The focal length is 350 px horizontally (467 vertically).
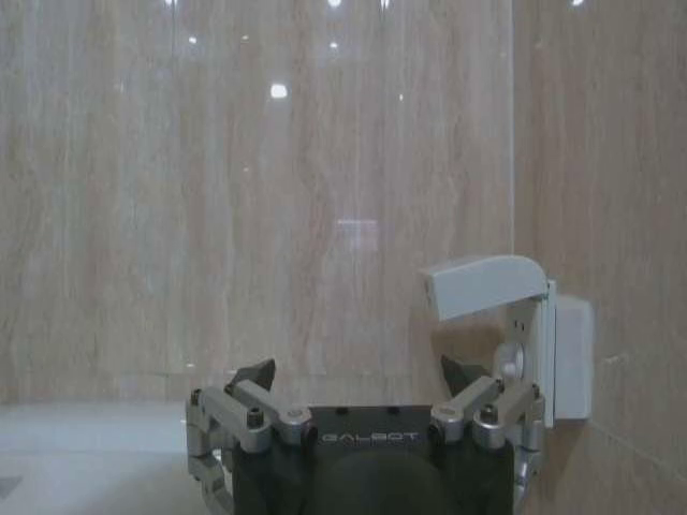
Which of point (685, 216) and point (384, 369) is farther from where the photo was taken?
point (384, 369)

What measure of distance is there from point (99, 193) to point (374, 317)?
1.269 ft

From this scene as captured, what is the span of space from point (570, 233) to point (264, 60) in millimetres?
398

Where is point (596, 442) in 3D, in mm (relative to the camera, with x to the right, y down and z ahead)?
(244, 132, 332)

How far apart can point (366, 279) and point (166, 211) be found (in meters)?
0.27

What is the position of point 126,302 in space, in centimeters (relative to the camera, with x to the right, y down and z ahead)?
(-28.9, 3.9, 45.1)

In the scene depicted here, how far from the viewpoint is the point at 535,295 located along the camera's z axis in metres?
0.33

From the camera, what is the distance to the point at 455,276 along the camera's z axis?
331mm

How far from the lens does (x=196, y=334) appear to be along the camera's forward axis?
453 millimetres

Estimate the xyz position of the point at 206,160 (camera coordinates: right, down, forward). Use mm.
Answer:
(-183, -101, 453)

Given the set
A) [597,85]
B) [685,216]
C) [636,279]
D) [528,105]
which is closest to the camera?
[685,216]

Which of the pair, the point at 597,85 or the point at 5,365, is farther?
the point at 5,365

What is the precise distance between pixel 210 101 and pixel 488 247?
0.39 metres

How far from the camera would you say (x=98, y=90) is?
17.85 inches

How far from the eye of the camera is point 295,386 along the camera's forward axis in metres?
0.46

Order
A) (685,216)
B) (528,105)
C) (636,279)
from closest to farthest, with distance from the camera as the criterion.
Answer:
1. (685,216)
2. (636,279)
3. (528,105)

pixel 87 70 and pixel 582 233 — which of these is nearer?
pixel 582 233

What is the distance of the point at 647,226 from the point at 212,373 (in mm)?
480

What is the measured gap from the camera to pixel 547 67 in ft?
1.39

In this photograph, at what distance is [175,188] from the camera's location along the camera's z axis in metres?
0.46

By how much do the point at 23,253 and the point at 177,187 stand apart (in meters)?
0.22

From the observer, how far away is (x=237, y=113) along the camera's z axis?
44.9 centimetres

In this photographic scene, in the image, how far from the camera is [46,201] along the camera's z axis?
459mm
